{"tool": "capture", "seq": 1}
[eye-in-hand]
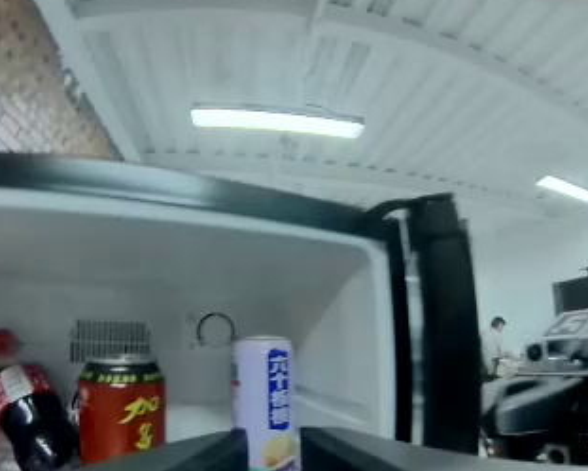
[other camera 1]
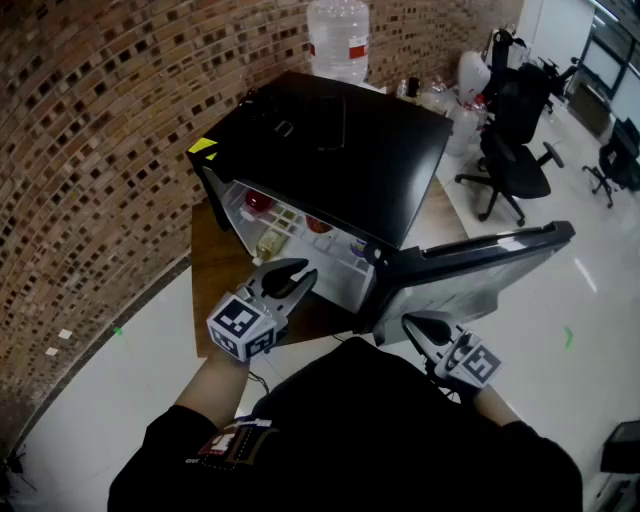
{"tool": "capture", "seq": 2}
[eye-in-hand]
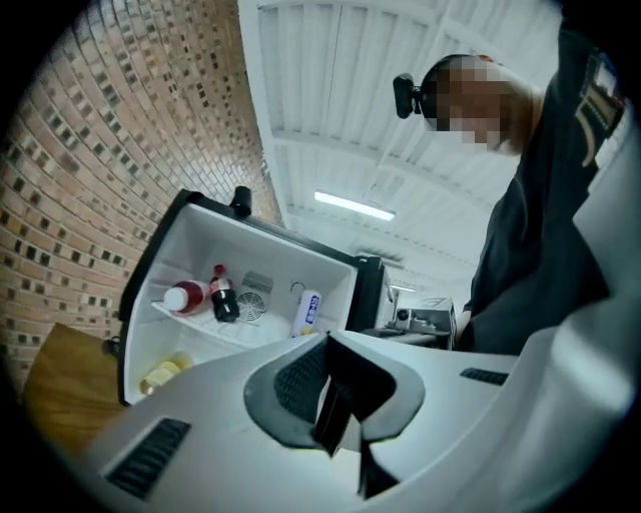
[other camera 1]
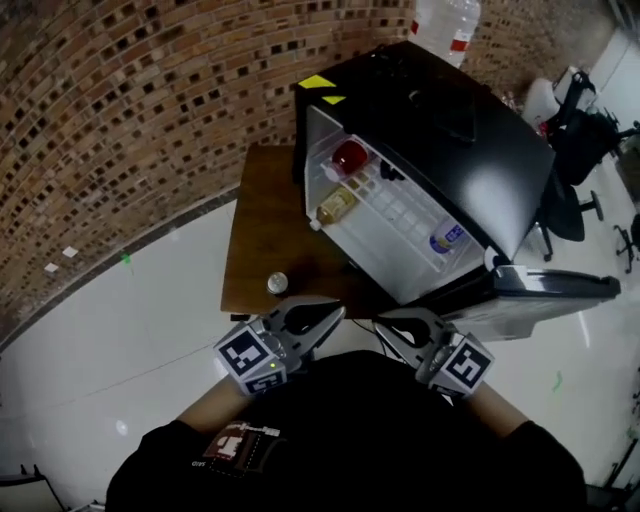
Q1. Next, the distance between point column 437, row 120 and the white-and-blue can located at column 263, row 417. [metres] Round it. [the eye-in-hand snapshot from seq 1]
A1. It comes to 3.0 metres.

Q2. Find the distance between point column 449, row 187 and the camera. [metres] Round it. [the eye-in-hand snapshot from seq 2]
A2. I'd estimate 1.7 metres.

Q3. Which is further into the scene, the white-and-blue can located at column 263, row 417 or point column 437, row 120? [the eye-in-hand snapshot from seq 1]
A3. Point column 437, row 120, I'd say.

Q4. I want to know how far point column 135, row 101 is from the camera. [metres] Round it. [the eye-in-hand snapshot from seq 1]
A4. 2.2 metres from the camera.

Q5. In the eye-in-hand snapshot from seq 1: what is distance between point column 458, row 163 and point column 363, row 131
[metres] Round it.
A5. Looks like 1.3 metres.

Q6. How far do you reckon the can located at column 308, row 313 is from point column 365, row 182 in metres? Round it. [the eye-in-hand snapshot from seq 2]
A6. Estimated: 2.4 metres.

